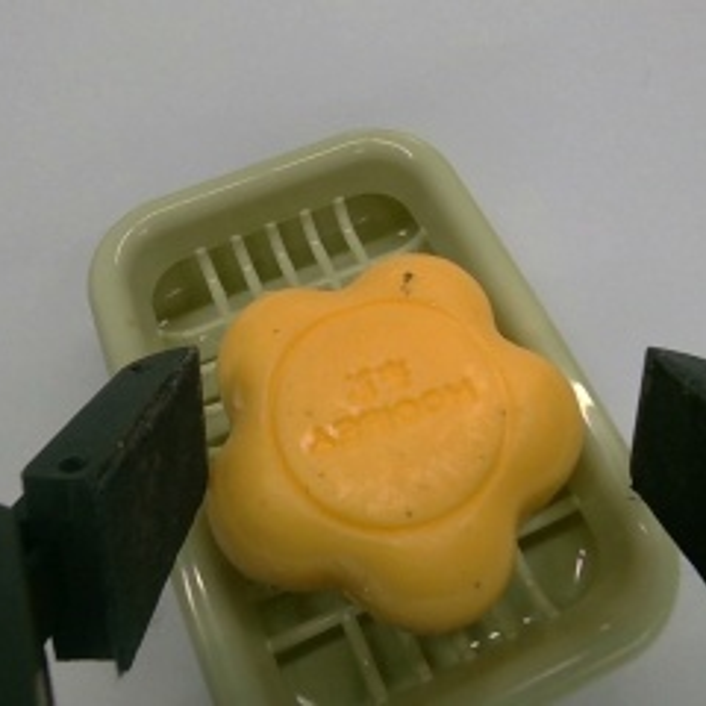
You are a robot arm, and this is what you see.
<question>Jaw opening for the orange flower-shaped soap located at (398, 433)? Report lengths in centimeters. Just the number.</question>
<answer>5.9</answer>
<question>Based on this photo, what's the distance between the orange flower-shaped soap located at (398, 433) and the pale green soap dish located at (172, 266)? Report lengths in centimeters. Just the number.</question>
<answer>7.6</answer>
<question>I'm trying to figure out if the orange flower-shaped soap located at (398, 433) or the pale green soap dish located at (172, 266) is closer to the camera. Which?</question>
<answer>orange flower-shaped soap</answer>
